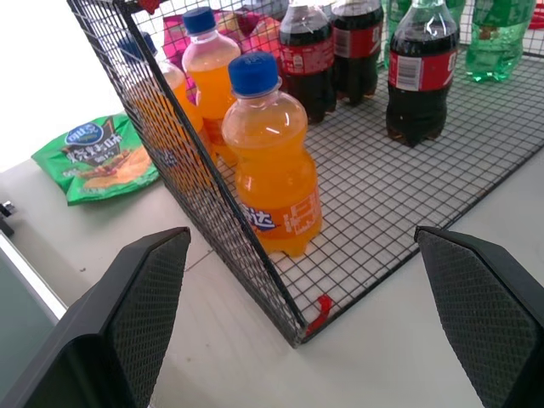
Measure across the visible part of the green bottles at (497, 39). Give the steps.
Actual size ≈ 5.9 cm
Opposite edges: (471, 36), (523, 43)
Size in pixels = √((523 − 471)² + (43 − 36)²) = 52 px
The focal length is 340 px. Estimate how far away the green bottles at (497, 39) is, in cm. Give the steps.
Distance = focal length × actual size ÷ size in pixels = 340 × 5.9 ÷ 52 = 38.6 cm
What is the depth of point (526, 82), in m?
0.411
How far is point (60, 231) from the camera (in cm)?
37.2
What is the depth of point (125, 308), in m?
0.064
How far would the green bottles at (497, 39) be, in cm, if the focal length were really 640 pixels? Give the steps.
Distance = focal length × actual size ÷ size in pixels = 640 × 5.9 ÷ 52 = 72.6 cm
